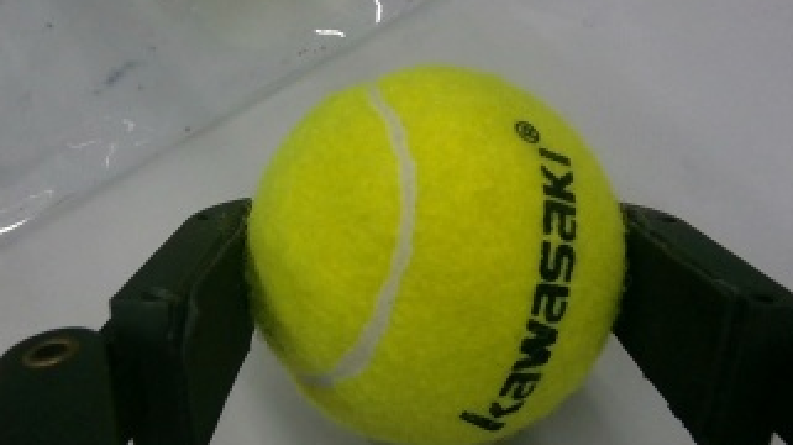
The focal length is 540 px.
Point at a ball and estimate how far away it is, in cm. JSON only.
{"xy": [438, 231], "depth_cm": 6.7}
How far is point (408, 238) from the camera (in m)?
0.067
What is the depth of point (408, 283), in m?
0.067
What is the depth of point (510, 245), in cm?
6.7
